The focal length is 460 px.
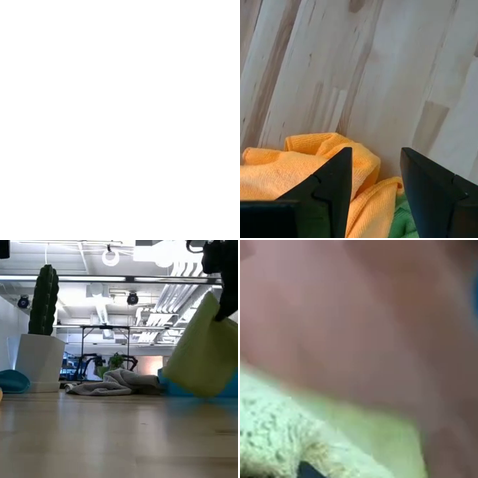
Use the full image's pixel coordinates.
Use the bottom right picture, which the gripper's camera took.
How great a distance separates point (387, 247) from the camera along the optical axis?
0.28 metres

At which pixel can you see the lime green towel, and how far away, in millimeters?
(256, 472), 87 millimeters

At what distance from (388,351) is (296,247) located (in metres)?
0.08

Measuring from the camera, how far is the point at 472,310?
280 millimetres

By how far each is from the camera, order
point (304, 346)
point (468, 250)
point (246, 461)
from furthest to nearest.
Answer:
1. point (468, 250)
2. point (304, 346)
3. point (246, 461)

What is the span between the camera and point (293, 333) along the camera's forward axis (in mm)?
264

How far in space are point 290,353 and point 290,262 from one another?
5.6 centimetres

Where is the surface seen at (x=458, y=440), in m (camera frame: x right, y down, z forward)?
(0.050, 0.043, 0.258)

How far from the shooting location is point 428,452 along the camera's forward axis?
9.99 inches

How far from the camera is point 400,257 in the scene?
284 mm

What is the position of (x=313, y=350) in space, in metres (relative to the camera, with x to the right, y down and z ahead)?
(-0.026, -0.005, 0.262)

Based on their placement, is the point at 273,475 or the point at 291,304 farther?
the point at 291,304

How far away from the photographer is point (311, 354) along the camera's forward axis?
10.29 inches

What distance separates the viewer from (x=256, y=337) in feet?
0.85

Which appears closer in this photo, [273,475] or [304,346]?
[273,475]

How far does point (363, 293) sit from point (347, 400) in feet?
0.21

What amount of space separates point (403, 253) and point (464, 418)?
0.327 ft

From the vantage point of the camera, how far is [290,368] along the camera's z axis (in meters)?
0.26
